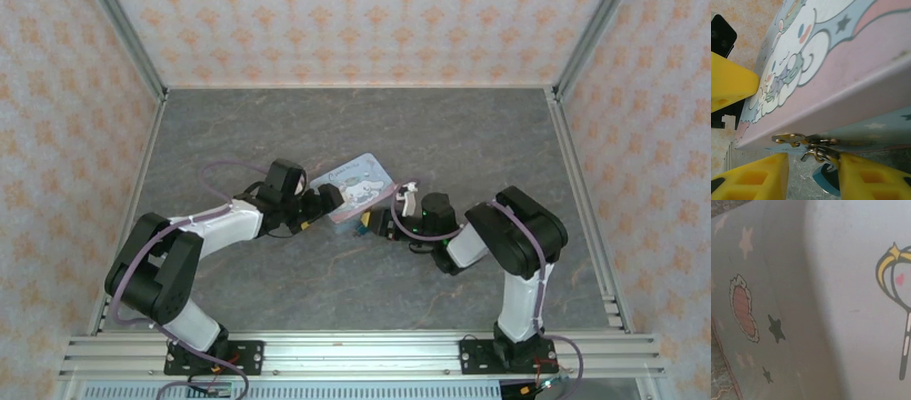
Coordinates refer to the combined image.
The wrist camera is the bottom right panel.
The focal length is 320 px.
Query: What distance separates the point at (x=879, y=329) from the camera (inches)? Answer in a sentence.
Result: The z-distance from the camera to the point at (x=879, y=329) is 2.1in.
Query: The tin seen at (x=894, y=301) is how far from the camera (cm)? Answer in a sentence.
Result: Seen from the camera, the tin seen at (x=894, y=301) lies at a depth of 5.6cm.
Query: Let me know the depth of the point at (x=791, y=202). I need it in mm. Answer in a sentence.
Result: Seen from the camera, the point at (x=791, y=202) lies at a depth of 50mm.
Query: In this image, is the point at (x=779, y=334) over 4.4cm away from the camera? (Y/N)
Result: Y
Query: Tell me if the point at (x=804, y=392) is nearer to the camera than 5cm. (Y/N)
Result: N
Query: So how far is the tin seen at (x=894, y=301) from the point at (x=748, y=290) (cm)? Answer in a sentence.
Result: The vector from the tin seen at (x=894, y=301) to the point at (x=748, y=290) has a length of 3.3cm.
